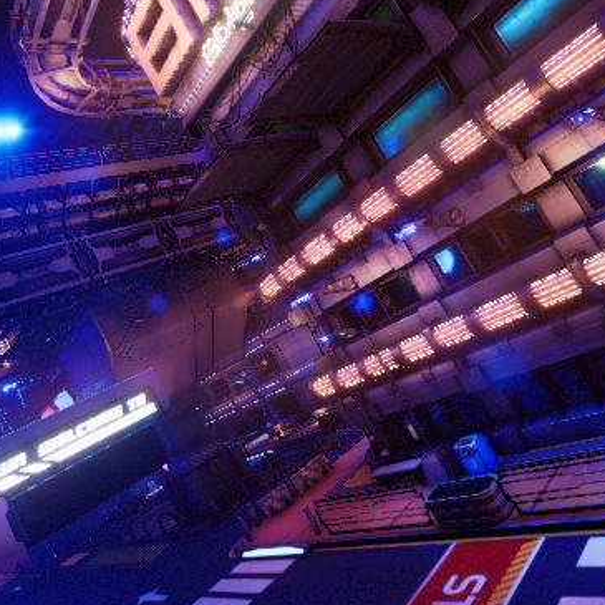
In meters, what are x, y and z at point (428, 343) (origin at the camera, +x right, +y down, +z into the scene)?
(4.05, 1.27, 17.49)

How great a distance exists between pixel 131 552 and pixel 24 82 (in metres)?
65.1

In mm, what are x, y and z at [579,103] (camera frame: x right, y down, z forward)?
(6957, -5061, 13299)

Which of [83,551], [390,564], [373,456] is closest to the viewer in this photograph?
[390,564]

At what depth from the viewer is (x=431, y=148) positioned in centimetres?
1519

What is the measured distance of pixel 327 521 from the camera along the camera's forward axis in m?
20.8

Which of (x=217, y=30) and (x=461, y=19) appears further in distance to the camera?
(x=217, y=30)

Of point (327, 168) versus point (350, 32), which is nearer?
point (350, 32)

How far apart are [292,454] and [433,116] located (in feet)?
91.4

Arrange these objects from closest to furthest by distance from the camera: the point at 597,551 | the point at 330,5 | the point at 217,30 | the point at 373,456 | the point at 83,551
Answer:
the point at 597,551 → the point at 330,5 → the point at 217,30 → the point at 373,456 → the point at 83,551

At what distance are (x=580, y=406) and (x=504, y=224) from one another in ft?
19.0

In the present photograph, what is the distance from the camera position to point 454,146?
14734mm

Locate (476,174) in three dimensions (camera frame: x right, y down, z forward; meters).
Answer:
(5.10, -3.82, 15.59)

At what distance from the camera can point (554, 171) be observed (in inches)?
554

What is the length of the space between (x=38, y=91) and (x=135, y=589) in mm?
25071

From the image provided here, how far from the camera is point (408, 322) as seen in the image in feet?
61.7

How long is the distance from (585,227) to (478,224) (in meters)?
3.21

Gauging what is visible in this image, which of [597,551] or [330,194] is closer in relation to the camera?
[597,551]

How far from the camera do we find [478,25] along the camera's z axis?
14.4 metres

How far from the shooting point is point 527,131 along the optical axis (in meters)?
14.3

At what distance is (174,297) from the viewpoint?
32379 millimetres

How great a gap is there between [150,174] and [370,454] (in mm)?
18655

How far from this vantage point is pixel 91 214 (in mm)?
27054
